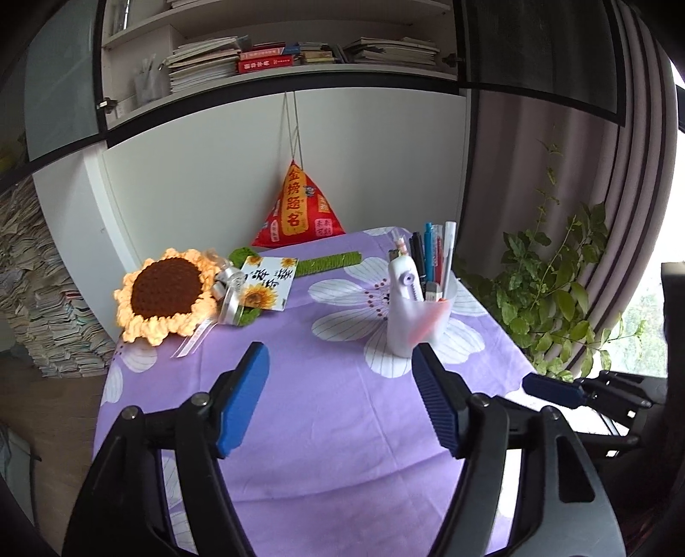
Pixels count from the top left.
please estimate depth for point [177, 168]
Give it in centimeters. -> 50.3 centimeters, roughly.
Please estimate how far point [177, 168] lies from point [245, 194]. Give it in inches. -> Close to 7.8 inches.
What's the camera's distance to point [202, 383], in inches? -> 10.8 inches or so.
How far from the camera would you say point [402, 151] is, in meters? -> The depth is 0.667 meters.
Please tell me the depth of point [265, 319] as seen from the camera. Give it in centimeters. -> 35.7 centimeters.
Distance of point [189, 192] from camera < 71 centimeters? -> yes
